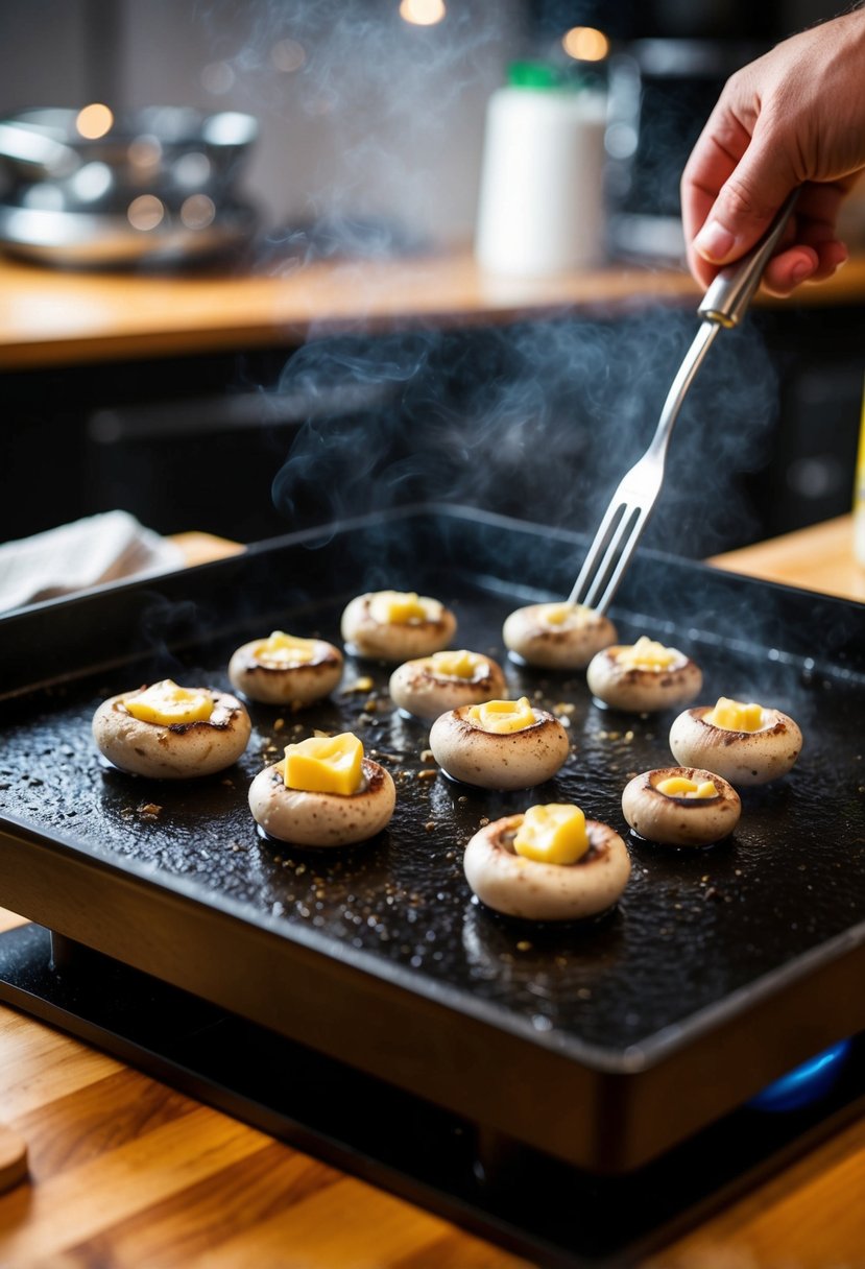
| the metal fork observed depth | 91.2 cm |
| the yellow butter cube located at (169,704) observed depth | 81.4 cm |
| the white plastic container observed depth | 173.1 cm |
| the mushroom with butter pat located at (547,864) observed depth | 70.5 cm |
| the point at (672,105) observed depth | 186.5 cm |
